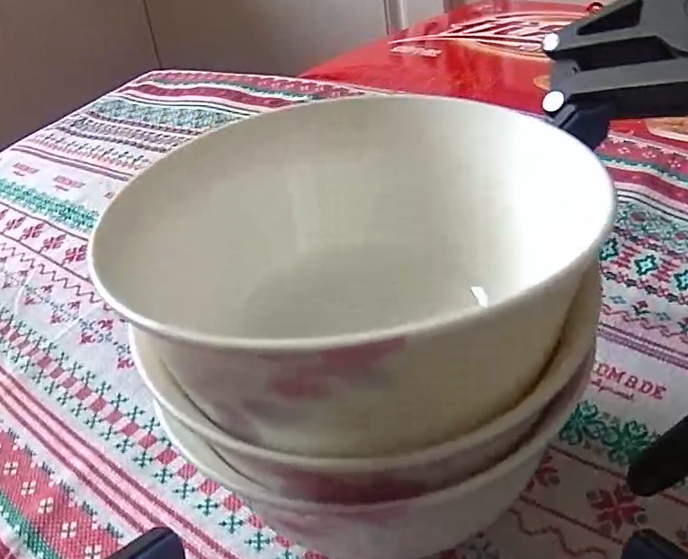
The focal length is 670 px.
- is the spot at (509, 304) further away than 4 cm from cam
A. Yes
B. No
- A. Yes
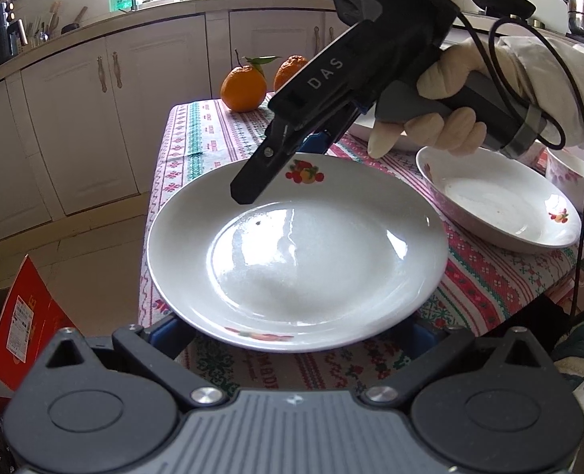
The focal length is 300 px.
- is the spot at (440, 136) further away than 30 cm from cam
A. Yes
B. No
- B. No
